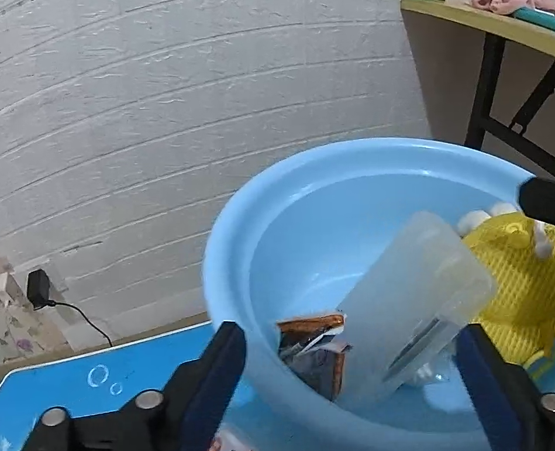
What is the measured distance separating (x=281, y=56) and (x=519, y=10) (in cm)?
42.8

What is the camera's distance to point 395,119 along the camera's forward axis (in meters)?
0.729

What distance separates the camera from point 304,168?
27.1cm

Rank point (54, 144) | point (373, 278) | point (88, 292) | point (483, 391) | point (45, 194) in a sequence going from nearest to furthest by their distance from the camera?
point (483, 391), point (373, 278), point (54, 144), point (45, 194), point (88, 292)

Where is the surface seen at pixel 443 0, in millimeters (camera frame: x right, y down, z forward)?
(285, -427, 522)

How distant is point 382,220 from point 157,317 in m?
0.721

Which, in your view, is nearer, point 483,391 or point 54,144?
point 483,391

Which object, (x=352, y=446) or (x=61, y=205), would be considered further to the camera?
(x=61, y=205)

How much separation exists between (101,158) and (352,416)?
61.3 centimetres

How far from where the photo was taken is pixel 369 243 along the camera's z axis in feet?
0.966

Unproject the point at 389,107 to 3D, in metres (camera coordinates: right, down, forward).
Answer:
(0.229, -0.253, 0.706)

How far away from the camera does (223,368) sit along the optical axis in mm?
92

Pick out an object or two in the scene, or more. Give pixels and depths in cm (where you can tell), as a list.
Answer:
- bench [55, 385]
- orange packet [315, 351]
- translucent plastic container [405, 298]: 17.7 cm
- light blue basin [289, 216]: 26.2 cm

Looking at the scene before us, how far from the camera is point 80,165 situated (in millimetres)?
576

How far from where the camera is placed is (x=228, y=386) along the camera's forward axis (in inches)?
3.70

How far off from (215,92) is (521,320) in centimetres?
57.0

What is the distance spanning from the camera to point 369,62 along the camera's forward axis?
632 millimetres

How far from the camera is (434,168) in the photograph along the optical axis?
27.8cm
